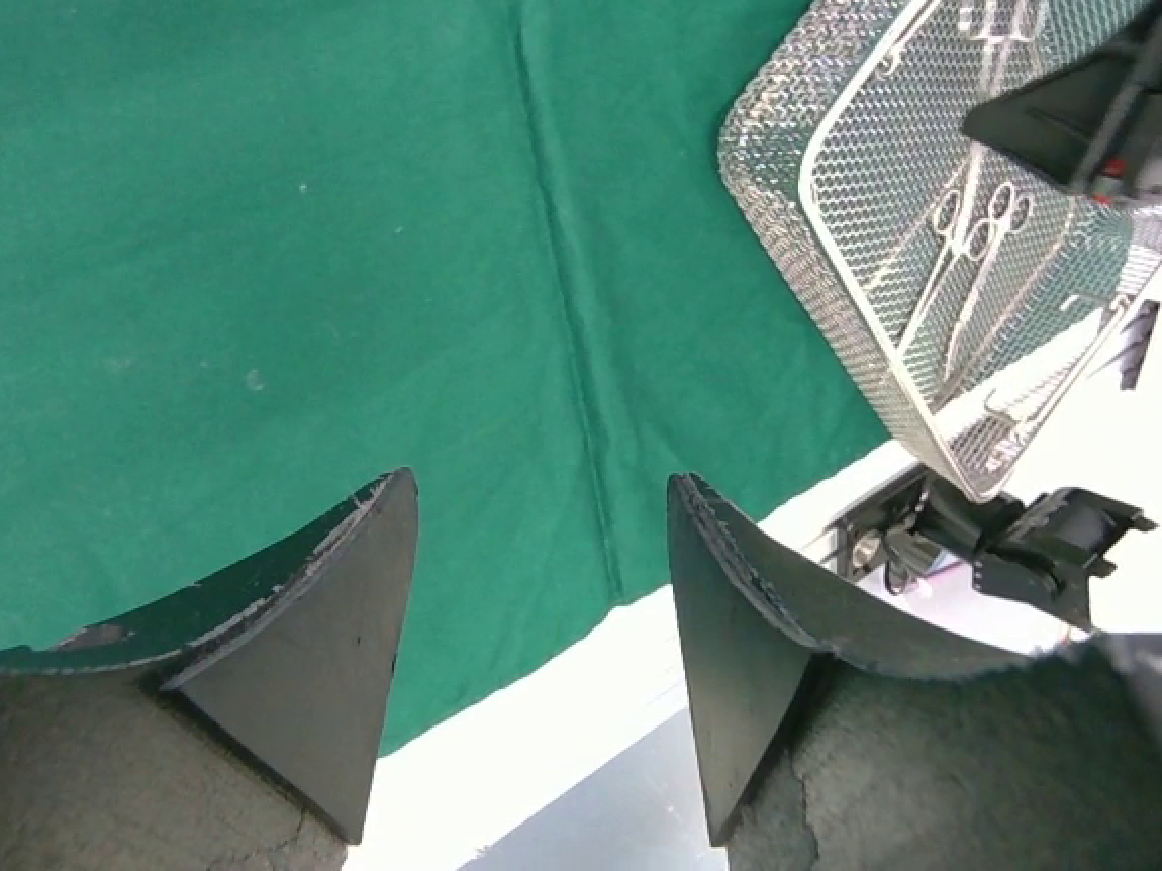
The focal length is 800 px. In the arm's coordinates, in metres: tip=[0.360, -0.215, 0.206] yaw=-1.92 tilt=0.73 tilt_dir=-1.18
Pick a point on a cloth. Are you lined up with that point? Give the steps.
Cloth: at (326, 195)
Spot straight below the gripper: (287, 265)
Error right in the picture ≈ 0.017 m
Error up in the picture ≈ 0.024 m
Picture right, in the arm's axes = (cos(yaw), sin(yaw)) = (cos(-1.92), sin(-1.92)) = (-0.342, -0.940)
Picture up, in the arm's axes = (-sin(yaw), cos(yaw)) = (0.940, -0.342)
Move = error right × picture right + error up × picture up = 0.017 × (-0.342, -0.940) + 0.024 × (0.940, -0.342) = (0.017, -0.024) m
Goal = tip + move = (0.360, -0.215) + (0.017, -0.024) = (0.377, -0.239) m
Length of the move = √(0.017² + (-0.024)²) = 0.029 m
Lined up (within 0.02 m)? 0.029 ≥ 0.02, so no
